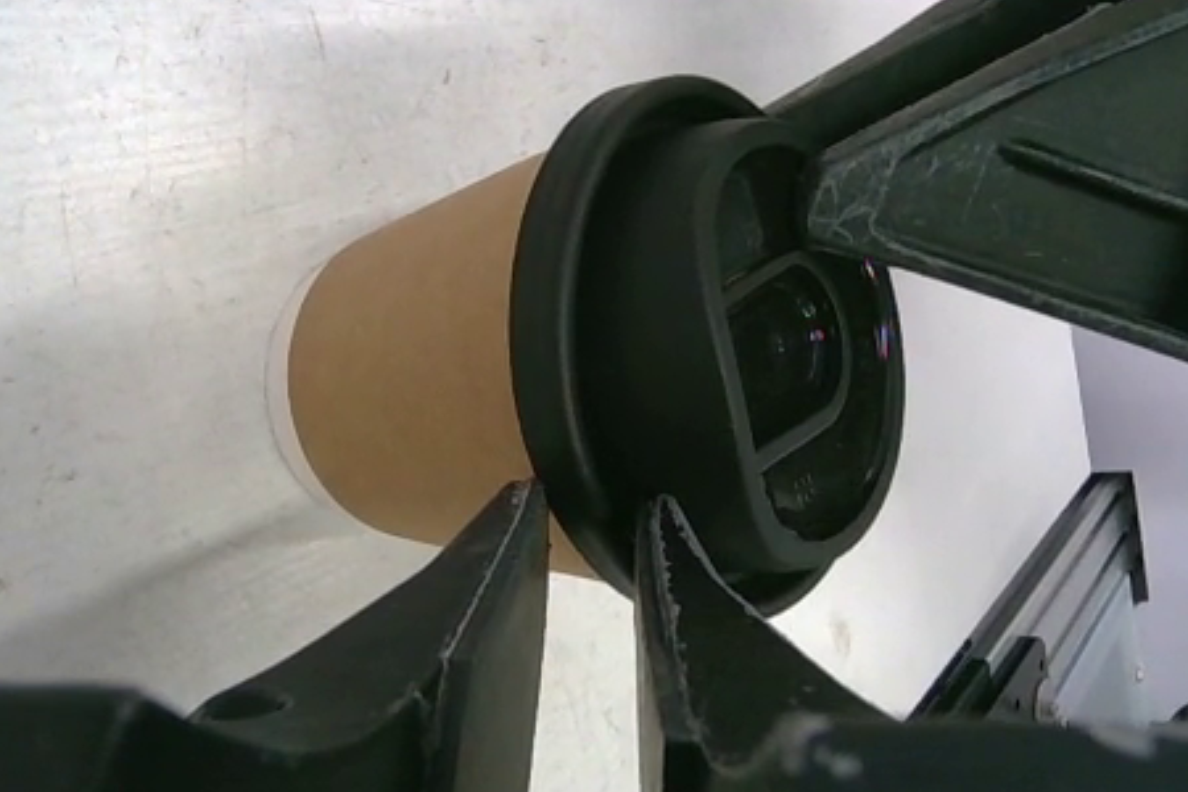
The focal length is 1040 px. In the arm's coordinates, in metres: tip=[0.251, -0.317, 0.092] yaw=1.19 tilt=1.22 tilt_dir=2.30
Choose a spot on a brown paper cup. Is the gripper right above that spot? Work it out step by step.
Brown paper cup: pixel (399, 384)
Spot straight below the gripper: (585, 514)
Error right in the picture ≈ -0.002 m
Error up in the picture ≈ 0.022 m
Picture right, in the arm's axes = (cos(yaw), sin(yaw)) = (cos(1.19), sin(1.19)) = (0.372, 0.928)
Picture up, in the arm's axes = (-sin(yaw), cos(yaw)) = (-0.928, 0.372)
Move = error right × picture right + error up × picture up = -0.002 × (0.372, 0.928) + 0.022 × (-0.928, 0.372) = (-0.021, 0.006) m
New position = tip + move = (0.251, -0.317) + (-0.021, 0.006) = (0.230, -0.311) m
Length of the move = √((-0.021)² + 0.006²) = 0.022 m
Lined up (within 0.02 m)? 0.022 ≥ 0.02, so no
